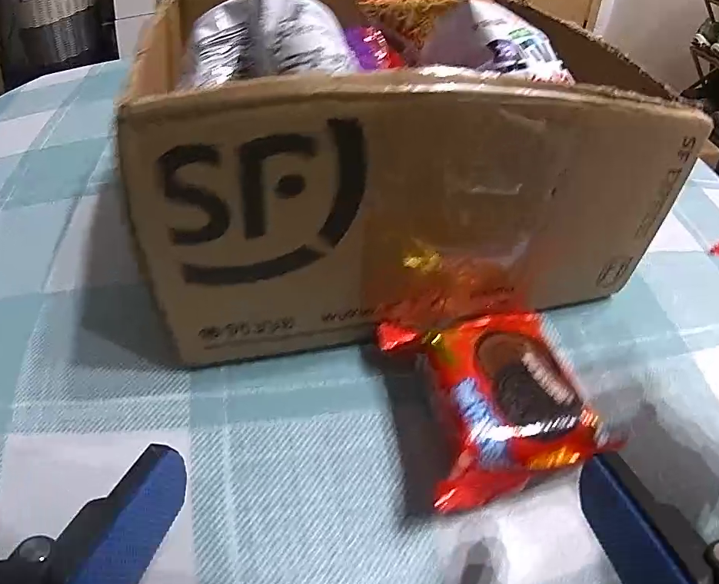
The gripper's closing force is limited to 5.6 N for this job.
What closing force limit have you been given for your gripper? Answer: My gripper's closing force is limited to 5.6 N.
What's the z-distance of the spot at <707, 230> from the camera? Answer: about 378mm
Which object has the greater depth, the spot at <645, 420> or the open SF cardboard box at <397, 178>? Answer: the spot at <645, 420>
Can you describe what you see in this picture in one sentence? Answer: A shiny wrapped snack lies between my gripper's fingers, in front of an open cardboard box filled with more packets, on a checked cloth.
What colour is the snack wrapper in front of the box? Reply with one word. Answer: Red
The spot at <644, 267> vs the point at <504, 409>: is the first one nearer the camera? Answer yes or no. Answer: no
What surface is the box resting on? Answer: The box is resting on a table covered with a checked tablecloth.
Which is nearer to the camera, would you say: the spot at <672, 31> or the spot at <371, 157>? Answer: the spot at <371, 157>
